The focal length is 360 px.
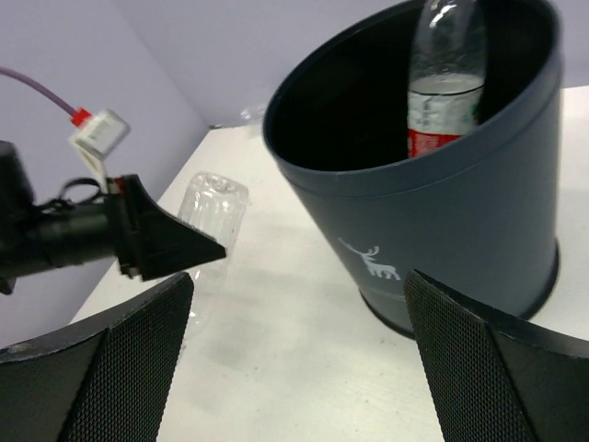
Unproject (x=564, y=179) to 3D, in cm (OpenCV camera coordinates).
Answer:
(32.3, -5.9, 43.9)

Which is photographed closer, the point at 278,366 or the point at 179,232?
the point at 179,232

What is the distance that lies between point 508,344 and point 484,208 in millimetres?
182

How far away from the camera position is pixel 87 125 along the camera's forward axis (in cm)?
31.8

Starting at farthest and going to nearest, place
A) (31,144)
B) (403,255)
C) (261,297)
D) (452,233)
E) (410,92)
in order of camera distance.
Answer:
1. (31,144)
2. (261,297)
3. (410,92)
4. (403,255)
5. (452,233)

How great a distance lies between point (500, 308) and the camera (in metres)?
0.34

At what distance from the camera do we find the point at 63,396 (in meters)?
0.07

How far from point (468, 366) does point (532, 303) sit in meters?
0.33

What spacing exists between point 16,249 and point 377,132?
0.37m

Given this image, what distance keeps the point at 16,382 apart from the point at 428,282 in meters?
0.12

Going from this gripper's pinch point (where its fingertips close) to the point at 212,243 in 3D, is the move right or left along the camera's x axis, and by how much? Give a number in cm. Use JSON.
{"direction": "left", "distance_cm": 8.6}

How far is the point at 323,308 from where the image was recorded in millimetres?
483

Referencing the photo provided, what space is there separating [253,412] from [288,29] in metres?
0.64

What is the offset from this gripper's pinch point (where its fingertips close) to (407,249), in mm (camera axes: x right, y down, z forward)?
(79, -1, 117)

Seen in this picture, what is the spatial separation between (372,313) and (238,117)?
678mm

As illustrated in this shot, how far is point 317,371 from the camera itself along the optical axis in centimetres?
43.4

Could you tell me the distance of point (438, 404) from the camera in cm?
11.5

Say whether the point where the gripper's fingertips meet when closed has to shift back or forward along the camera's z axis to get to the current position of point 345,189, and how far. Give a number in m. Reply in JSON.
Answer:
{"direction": "forward", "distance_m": 0.083}

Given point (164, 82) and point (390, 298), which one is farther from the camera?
point (164, 82)

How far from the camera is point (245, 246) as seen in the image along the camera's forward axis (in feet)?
2.07

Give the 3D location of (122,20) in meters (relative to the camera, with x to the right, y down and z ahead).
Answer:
(-0.412, -0.473, 0.822)

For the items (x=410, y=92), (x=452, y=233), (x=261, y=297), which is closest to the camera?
(x=452, y=233)

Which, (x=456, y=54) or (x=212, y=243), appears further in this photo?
(x=212, y=243)

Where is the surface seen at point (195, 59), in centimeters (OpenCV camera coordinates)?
(-24.8, -39.0, 83.7)

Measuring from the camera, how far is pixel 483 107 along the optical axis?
351 millimetres

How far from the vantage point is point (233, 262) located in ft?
2.02

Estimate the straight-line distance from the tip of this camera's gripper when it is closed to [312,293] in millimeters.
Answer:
365
